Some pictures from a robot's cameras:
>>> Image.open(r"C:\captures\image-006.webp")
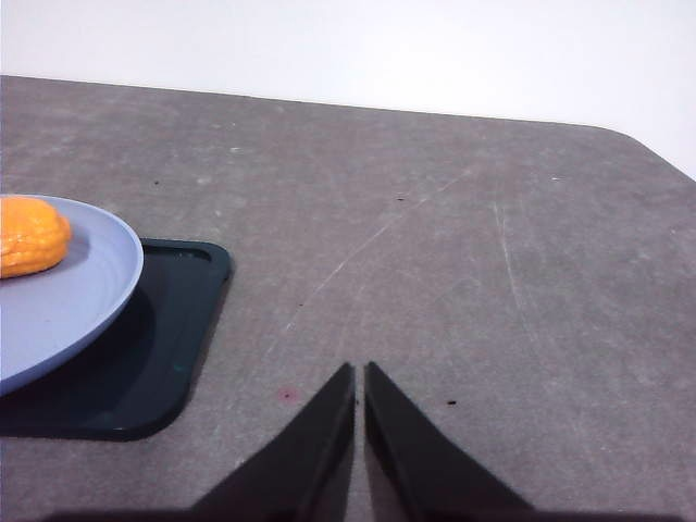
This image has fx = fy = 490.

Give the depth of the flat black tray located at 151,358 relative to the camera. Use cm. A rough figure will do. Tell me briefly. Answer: The depth is 27 centimeters.
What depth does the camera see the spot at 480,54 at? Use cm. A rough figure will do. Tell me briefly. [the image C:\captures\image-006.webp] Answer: Roughly 67 centimeters.
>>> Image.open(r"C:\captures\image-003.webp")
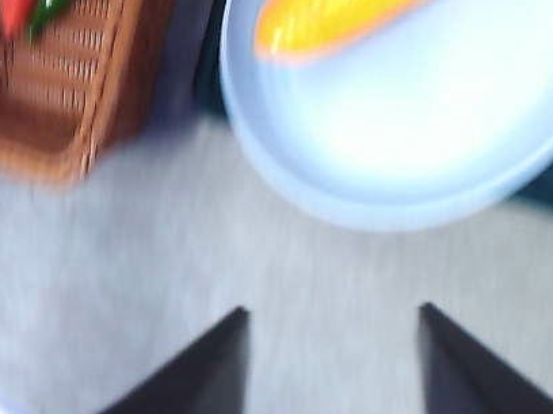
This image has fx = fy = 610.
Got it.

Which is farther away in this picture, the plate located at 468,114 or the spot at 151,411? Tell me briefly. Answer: The more distant is the plate located at 468,114.
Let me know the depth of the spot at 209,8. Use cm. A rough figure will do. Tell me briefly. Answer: Roughly 38 centimeters.
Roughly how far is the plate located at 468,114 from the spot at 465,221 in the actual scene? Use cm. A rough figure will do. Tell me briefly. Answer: It's about 5 centimeters.
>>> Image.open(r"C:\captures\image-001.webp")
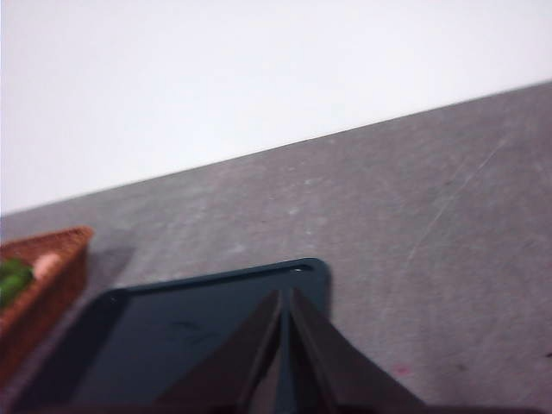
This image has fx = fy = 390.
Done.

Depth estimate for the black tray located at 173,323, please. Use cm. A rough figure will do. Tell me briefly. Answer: The depth is 36 centimeters.
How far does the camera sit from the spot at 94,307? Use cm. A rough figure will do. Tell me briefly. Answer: It's 42 centimeters away.
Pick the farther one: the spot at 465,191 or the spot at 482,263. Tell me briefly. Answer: It would be the spot at 465,191.
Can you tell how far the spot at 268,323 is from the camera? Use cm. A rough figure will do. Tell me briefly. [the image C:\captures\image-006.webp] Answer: That's 31 centimeters.
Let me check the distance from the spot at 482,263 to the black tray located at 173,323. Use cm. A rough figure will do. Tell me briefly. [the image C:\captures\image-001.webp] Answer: ~27 centimeters
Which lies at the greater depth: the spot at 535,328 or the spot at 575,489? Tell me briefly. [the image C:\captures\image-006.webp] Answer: That's the spot at 535,328.
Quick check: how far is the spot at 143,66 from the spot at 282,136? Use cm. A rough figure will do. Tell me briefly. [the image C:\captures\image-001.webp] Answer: I get 28 centimeters.
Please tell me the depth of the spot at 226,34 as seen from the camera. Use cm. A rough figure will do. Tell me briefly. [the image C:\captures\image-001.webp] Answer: 67 centimeters from the camera.
